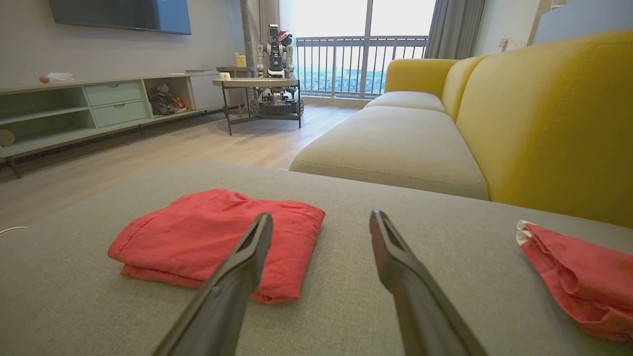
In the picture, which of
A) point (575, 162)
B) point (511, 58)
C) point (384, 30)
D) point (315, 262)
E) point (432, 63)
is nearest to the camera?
point (315, 262)

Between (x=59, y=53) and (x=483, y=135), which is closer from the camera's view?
(x=483, y=135)

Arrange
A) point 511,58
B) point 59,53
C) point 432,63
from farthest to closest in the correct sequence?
1. point 432,63
2. point 59,53
3. point 511,58

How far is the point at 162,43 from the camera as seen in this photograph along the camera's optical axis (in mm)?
2371

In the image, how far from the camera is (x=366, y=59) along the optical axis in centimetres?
364.2

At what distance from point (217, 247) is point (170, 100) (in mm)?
2714

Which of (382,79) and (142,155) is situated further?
(382,79)

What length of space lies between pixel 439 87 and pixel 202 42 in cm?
268.3

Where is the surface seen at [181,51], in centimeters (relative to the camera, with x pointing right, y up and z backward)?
(-145.7, 158.0, -257.5)

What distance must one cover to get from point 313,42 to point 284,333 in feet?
14.521

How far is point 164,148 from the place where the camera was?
6.222 ft

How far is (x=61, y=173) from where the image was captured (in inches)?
56.86

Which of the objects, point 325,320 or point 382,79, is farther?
point 382,79

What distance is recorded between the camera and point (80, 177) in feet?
4.556

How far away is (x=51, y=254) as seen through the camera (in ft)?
1.000

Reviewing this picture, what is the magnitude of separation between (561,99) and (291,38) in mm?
3672

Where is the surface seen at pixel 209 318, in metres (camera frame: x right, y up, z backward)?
(-0.027, -0.030, -0.061)

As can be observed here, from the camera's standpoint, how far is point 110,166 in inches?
60.78

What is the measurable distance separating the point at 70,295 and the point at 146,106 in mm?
2288

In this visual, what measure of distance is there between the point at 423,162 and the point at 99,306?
69.8 centimetres

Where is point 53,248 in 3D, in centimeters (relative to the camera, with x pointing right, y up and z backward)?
(-35.7, -7.0, -31.4)

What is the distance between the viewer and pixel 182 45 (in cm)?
256.5

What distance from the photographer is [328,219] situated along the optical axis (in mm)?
355
